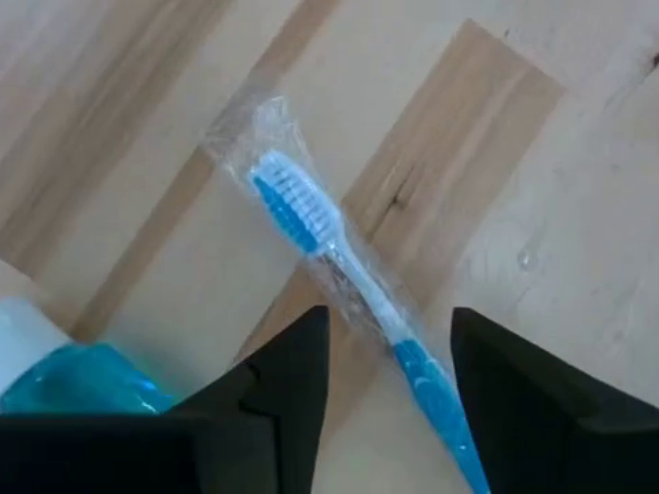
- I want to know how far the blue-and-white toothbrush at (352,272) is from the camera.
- I'd estimate 130 millimetres.
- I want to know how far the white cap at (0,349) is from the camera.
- I'd estimate 110 millimetres.
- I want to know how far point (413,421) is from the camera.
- I'd estimate 130 millimetres.
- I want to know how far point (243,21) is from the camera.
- I'd estimate 130 millimetres.
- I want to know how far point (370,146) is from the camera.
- I'd estimate 130 millimetres.
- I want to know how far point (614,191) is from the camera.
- I'd estimate 131 millimetres.
